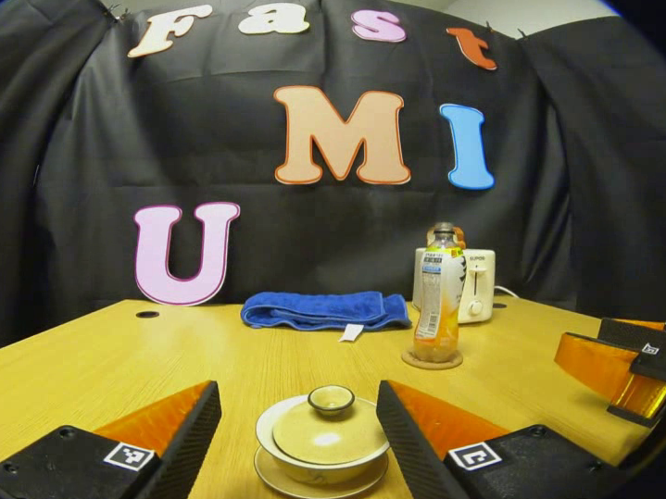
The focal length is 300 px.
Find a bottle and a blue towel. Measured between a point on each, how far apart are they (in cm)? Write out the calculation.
Bottle: pixel (442, 266), depth: about 31.6 cm
Blue towel: pixel (310, 312), depth: about 53.8 cm
Difference across the image: about 17.6 cm
Depth difference = 53.8 - 31.6 = 22.2 cm
Straight-line distance = sqrt(difference across the image^2 + depth difference^2) = sqrt(17.6^2 + 22.2^2) = 28.3 cm
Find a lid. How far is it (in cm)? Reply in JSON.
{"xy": [326, 432], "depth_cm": 13.0}
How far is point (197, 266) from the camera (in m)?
0.72
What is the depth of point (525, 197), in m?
0.63
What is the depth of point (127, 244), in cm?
70.4
